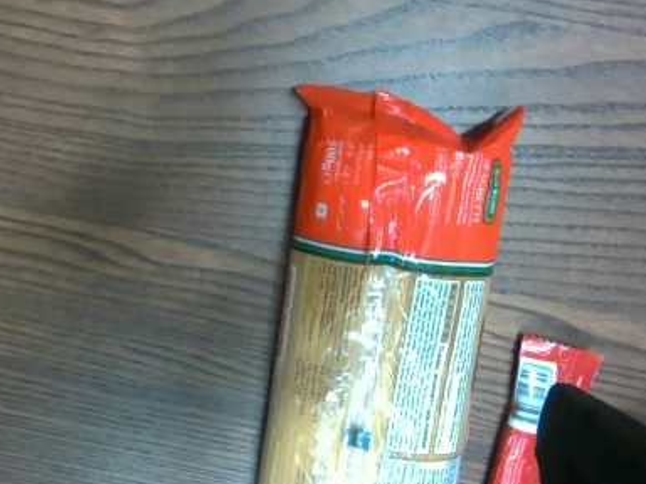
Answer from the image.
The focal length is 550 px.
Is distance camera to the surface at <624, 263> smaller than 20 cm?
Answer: No
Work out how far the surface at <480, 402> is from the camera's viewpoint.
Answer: Approximately 26.9 cm
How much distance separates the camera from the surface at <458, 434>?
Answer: Approximately 23.9 cm
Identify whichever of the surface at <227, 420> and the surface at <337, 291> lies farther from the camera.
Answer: The surface at <227, 420>
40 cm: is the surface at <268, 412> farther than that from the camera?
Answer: No
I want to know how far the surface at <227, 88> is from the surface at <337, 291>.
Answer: Approximately 9.9 cm
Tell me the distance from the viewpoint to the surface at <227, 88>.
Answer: Approximately 23.3 cm
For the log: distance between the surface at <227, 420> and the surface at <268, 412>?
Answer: Approximately 2.0 cm
